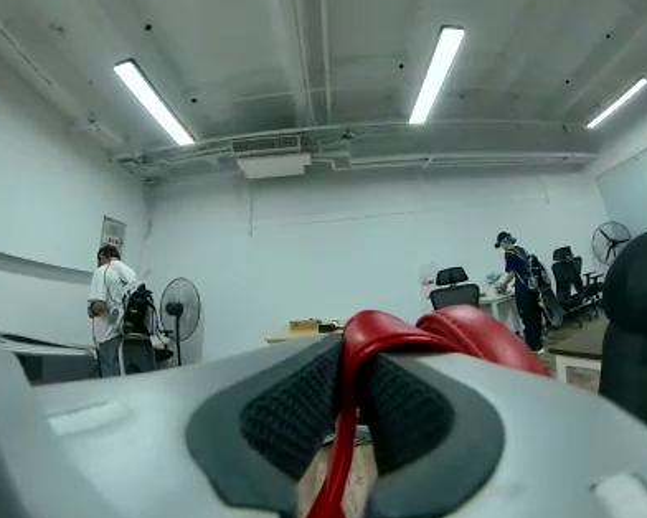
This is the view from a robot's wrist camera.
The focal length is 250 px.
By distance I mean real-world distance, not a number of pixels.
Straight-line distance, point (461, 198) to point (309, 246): 2.53 metres.
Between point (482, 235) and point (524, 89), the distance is 2.63 metres.
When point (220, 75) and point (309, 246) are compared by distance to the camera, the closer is point (220, 75).
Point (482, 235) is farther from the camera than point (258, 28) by 1.69 metres.
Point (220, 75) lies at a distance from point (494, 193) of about 4.41 metres.
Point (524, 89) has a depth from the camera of 2.73 metres.
